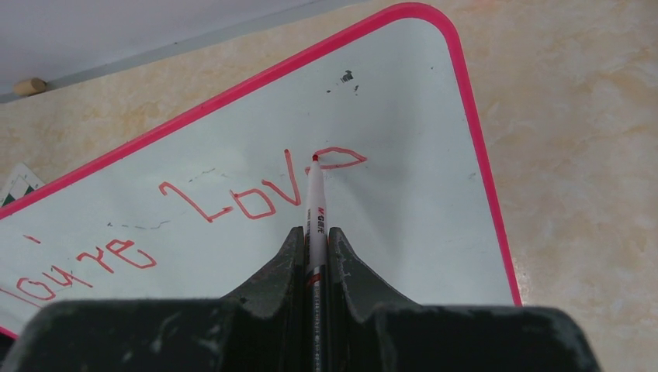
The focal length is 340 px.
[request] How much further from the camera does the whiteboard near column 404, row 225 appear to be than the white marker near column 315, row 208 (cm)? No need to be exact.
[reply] 7
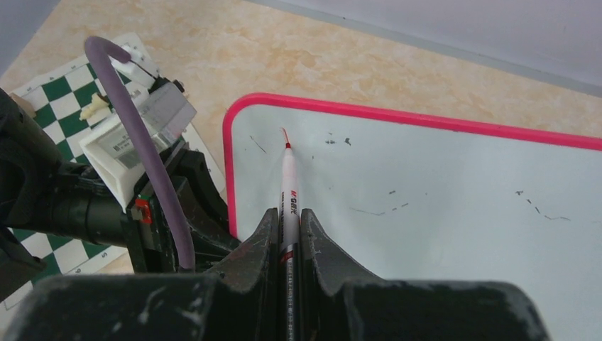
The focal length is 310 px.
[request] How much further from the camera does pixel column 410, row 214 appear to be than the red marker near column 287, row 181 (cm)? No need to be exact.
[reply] 5
